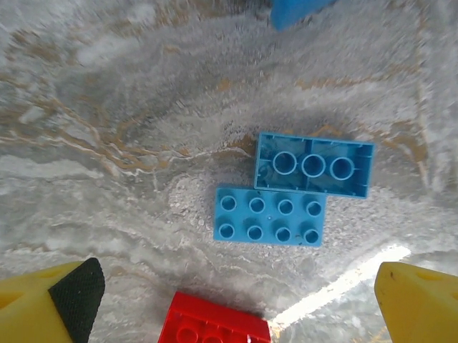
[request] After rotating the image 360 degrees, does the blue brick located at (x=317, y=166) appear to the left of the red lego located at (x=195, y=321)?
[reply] No.
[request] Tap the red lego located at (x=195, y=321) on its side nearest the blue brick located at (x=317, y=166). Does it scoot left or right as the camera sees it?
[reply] Left.
